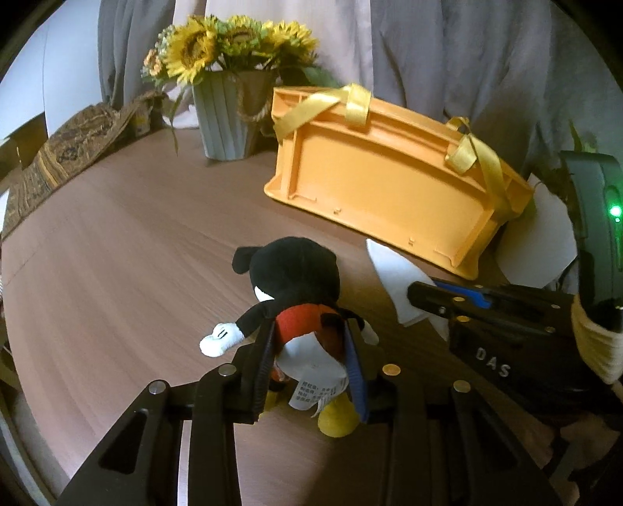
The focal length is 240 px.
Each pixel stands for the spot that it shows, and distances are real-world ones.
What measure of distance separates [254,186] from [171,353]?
0.248m

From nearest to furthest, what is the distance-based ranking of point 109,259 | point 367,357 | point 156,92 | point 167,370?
point 367,357
point 167,370
point 109,259
point 156,92

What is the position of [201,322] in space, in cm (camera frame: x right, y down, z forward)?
(-8.5, 4.7, 17.4)

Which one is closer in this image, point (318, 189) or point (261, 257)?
point (261, 257)

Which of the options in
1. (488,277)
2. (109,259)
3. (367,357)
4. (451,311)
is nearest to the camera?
(367,357)

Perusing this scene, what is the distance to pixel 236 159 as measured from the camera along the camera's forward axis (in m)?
0.378

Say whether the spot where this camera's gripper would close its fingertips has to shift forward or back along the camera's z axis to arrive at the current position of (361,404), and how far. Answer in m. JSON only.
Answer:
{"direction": "back", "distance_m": 0.063}

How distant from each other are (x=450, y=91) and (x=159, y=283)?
0.495m

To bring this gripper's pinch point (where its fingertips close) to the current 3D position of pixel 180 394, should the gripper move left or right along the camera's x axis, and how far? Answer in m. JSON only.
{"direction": "left", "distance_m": 0.045}

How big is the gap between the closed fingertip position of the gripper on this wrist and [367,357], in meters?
0.052

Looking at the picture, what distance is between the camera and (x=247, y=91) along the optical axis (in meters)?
0.280

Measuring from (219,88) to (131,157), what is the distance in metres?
0.275

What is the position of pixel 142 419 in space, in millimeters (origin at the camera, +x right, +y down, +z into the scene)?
(-53, 49, 50)

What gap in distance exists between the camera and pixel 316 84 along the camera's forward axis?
31.3 centimetres

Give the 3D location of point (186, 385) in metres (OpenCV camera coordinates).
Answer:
(-0.045, 0.045, 0.072)

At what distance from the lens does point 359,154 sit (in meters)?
0.217

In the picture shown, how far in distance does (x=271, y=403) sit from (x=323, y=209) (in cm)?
21.0

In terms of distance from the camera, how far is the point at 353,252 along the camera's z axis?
9.95 inches

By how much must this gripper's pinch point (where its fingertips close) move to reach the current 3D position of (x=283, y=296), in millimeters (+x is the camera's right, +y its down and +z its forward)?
(-14, -16, 2)

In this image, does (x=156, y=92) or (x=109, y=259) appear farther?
(x=156, y=92)

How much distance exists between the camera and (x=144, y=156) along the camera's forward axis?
0.378 metres

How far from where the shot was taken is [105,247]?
20.7 centimetres

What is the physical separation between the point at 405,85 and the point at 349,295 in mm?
376

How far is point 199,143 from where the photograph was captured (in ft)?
1.422

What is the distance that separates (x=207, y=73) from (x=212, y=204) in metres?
0.196

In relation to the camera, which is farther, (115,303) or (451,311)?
(115,303)

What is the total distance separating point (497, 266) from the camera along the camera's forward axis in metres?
0.289
